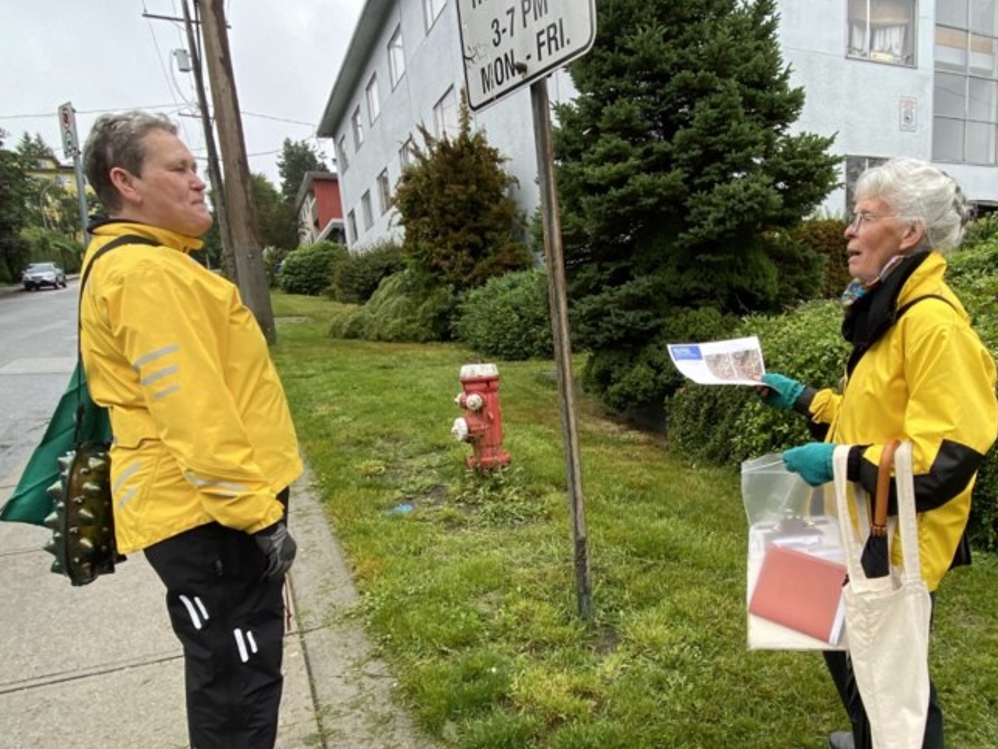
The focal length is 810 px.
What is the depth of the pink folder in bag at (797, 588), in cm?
214.5
